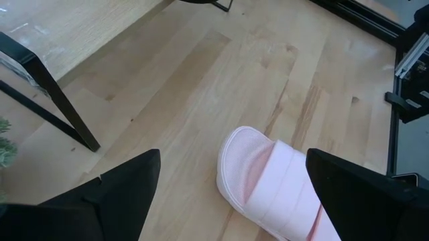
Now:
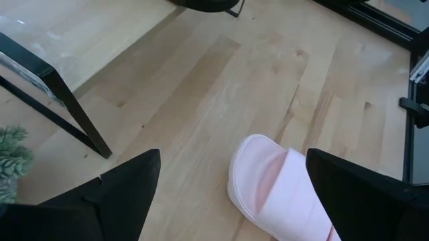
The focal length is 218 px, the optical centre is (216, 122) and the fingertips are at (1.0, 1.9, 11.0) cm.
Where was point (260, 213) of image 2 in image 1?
[248, 204]
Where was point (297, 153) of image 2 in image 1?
[285, 145]
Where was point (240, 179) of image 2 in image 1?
[229, 171]
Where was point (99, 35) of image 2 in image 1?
[84, 24]
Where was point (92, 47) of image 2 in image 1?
[77, 36]
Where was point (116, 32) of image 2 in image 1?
[102, 21]
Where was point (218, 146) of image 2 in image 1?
[208, 140]
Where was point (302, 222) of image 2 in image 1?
[288, 213]
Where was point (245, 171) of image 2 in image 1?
[233, 162]
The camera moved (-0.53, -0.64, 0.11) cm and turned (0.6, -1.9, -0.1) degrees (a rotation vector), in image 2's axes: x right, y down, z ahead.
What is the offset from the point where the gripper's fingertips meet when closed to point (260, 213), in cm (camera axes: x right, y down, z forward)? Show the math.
Same point in image 1: (248, 204)
Lens distortion: small
With the camera's turn undone = (248, 204) rotated by (-0.6, 1.9, 0.1) degrees = (255, 207)
Disparity in y = 207 - 213 = -6 px, too small to triangulate
Depth ≈ 23.7 cm
Right of the camera = (x - centre x) * depth / focal length = (260 - 216) * 23.7 / 218 = 4.8 cm
Down from the camera = (y - centre y) * depth / focal length = (213 - 122) * 23.7 / 218 = 9.9 cm
Offset = (right, down, depth) - fingertips = (4.8, 9.9, 23.7) - (1.0, 1.9, 11.0) = (3.8, 8.0, 12.7) cm
Is that point where the fingertips would close? no
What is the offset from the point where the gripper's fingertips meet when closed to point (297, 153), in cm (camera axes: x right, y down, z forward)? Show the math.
Same point in image 1: (285, 145)
Lens distortion: small
With the camera's turn undone = (285, 145) rotated by (-0.6, 1.9, 0.1) degrees = (293, 148)
Disparity in y = 148 - 153 = -5 px, too small to triangulate
Depth ≈ 26.2 cm
Right of the camera = (x - centre x) * depth / focal length = (297 - 216) * 26.2 / 218 = 9.7 cm
Down from the camera = (y - centre y) * depth / focal length = (153 - 122) * 26.2 / 218 = 3.7 cm
Offset = (right, down, depth) - fingertips = (9.7, 3.7, 26.2) - (1.0, 1.9, 11.0) = (8.7, 1.8, 15.2) cm
Is that point where the fingertips would close? no
